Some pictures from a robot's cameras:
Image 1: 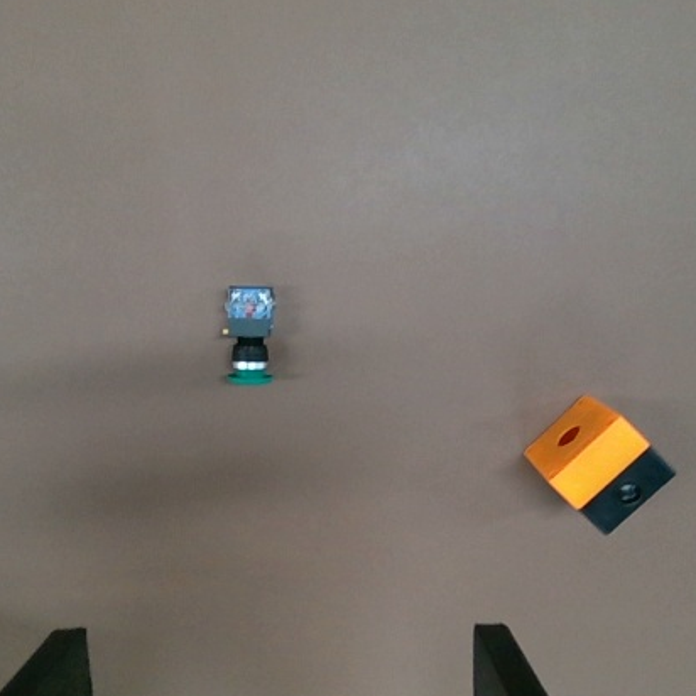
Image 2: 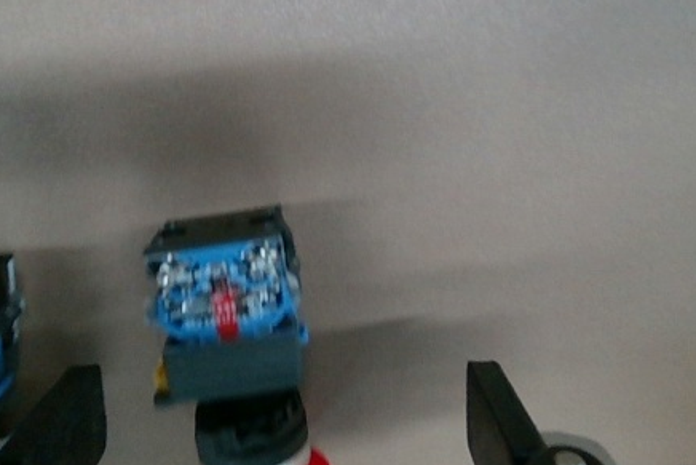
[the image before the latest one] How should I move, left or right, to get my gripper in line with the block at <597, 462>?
right
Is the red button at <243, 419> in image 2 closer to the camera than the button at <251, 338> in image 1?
Yes.
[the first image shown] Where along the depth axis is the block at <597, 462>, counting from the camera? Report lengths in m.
0.484
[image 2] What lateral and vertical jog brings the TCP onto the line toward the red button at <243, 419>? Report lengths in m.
left 0.010; down 0.007
